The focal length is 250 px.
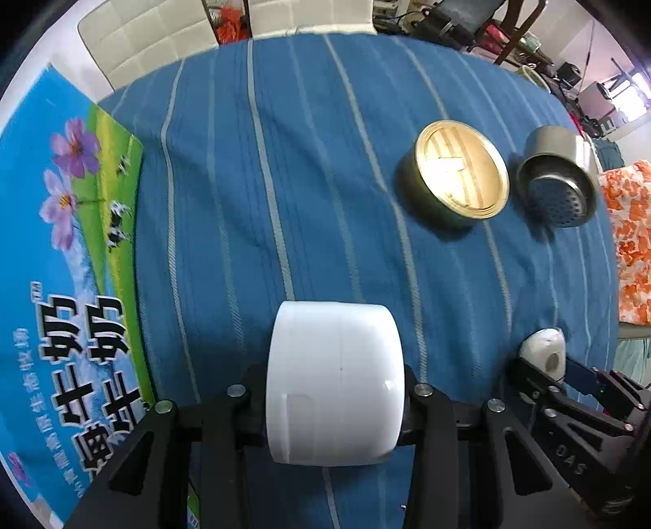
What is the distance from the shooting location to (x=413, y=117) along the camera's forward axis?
146mm

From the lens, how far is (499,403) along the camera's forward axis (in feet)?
0.206

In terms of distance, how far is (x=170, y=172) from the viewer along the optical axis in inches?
5.40

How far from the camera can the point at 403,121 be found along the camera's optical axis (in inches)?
5.73

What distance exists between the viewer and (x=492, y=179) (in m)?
0.123

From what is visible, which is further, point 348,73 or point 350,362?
point 348,73

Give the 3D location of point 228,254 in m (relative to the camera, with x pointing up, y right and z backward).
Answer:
(0.013, -0.057, -0.136)

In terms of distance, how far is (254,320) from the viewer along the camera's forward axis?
13.5 cm

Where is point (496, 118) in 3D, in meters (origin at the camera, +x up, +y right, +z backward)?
(0.141, 0.152, -0.151)

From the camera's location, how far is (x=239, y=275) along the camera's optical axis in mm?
136

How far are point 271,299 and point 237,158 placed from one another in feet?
0.301

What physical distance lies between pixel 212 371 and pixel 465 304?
16.0 cm

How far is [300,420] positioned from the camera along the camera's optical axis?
0.212 ft

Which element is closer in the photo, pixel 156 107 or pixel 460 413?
pixel 460 413

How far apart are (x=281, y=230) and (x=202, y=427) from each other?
10.7 cm

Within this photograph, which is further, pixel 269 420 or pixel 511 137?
pixel 511 137

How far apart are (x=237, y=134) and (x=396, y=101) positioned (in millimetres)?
117
